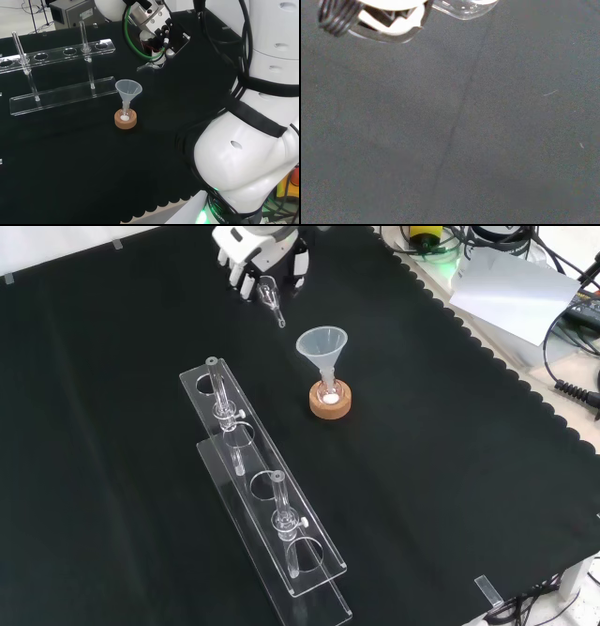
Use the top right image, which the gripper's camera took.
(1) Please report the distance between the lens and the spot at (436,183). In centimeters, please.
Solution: Roughly 30.5cm from the viewpoint.
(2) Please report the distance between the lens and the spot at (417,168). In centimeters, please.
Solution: Roughly 30.1cm from the viewpoint.
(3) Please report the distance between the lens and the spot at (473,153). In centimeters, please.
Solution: Roughly 33.6cm from the viewpoint.
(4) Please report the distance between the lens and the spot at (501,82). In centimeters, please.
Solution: Roughly 38.6cm from the viewpoint.
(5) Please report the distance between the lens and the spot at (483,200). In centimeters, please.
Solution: Roughly 32.5cm from the viewpoint.
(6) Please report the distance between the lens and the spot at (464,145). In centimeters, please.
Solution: Roughly 33.4cm from the viewpoint.
